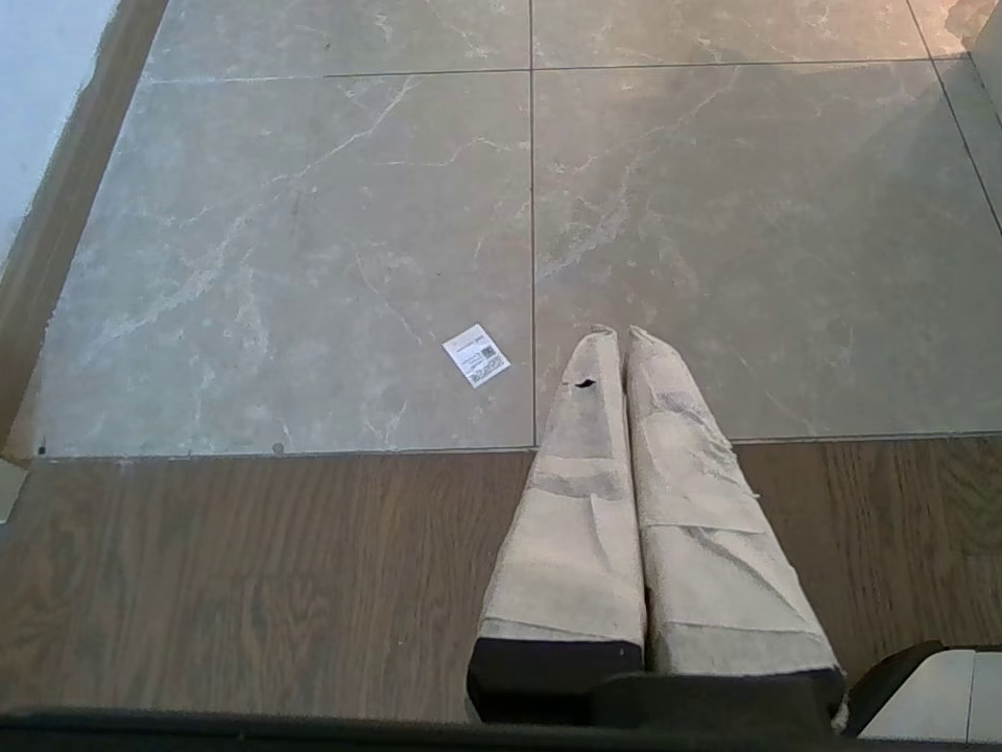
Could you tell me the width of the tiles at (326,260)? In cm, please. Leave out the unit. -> 58.2
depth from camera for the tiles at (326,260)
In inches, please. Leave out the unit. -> 34.1
